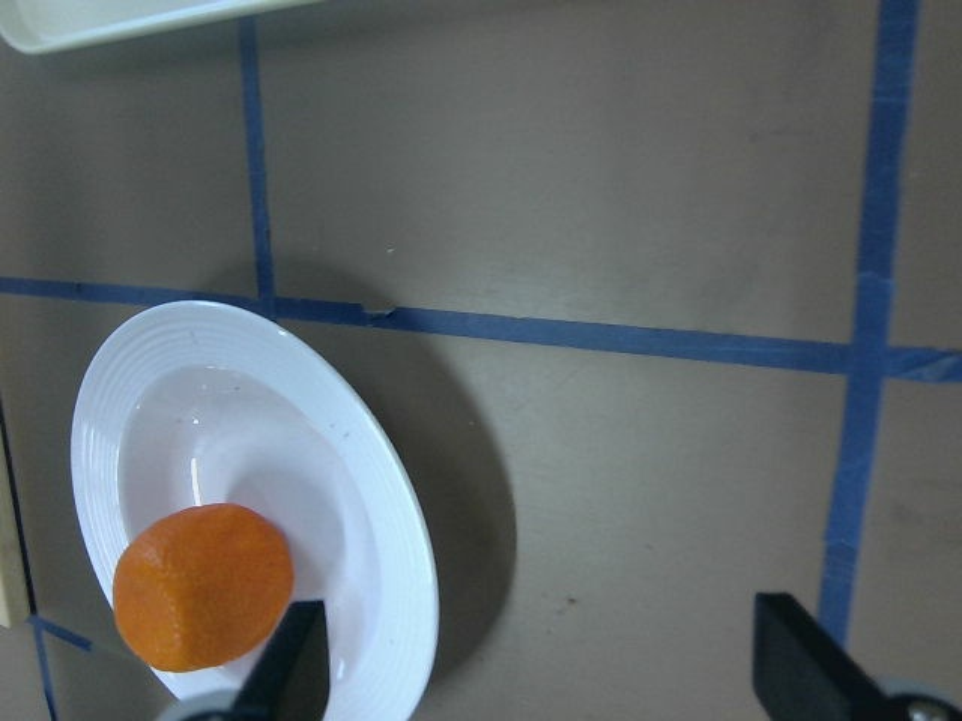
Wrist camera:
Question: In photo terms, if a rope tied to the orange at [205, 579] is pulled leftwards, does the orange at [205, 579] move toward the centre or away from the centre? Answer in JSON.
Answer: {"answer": "away from the centre"}

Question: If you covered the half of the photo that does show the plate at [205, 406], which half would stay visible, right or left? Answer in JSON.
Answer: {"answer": "right"}

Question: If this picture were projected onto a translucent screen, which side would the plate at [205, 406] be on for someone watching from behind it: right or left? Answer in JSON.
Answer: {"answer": "right"}

